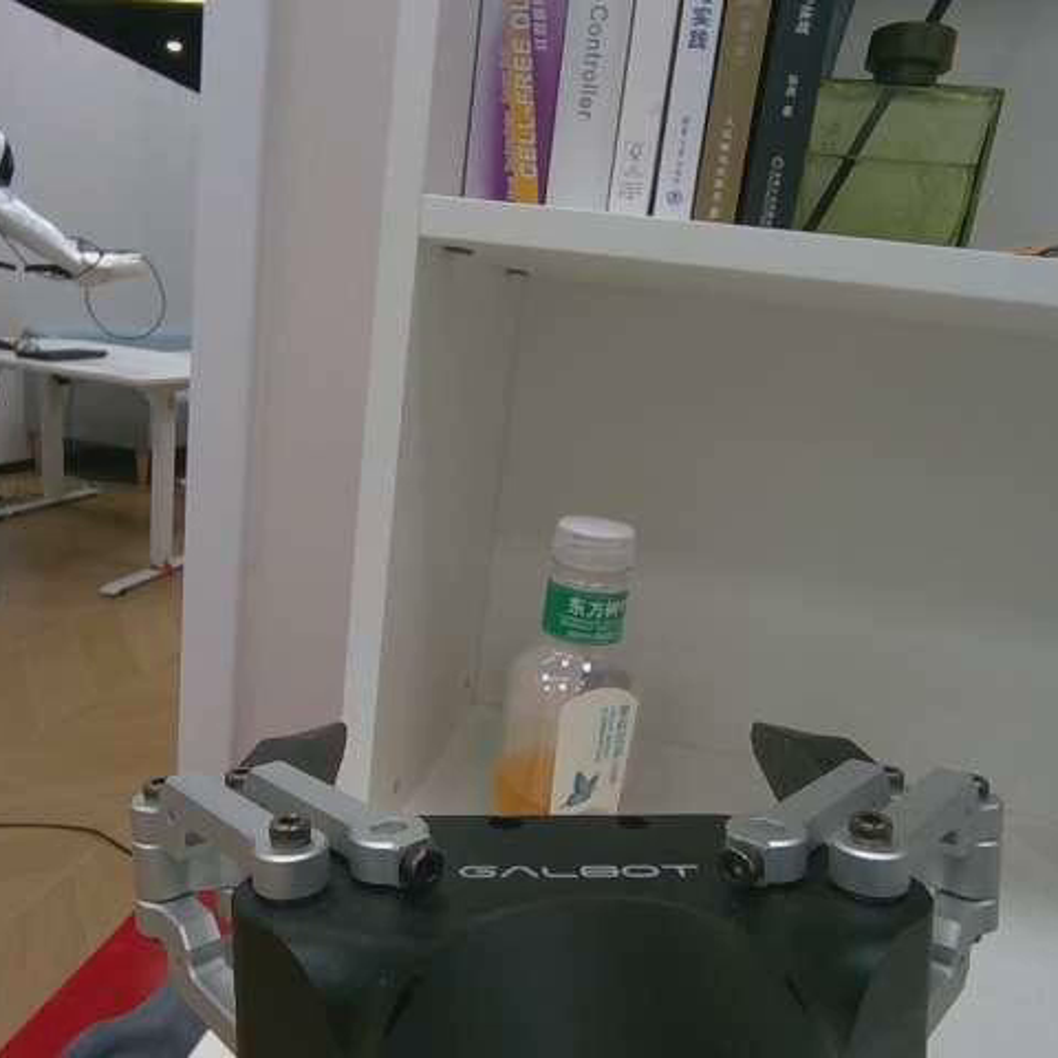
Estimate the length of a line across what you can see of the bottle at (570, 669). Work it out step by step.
True span: about 5.8 cm
Edge pixels: (516, 661), (629, 678)
Span in pixels = sqrt((629 - 516)^2 + (678 - 661)^2) = 114 px
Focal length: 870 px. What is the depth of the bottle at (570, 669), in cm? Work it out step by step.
Depth = focal length * true span / span in pixels = 870 * 5.8 / 114 = 44.3 cm
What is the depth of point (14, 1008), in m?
1.263
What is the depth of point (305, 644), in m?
0.732
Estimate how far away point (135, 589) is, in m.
2.945
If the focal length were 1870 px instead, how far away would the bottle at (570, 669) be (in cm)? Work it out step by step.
Depth = focal length * true span / span in pixels = 1870 * 5.8 / 114 = 95.1 cm
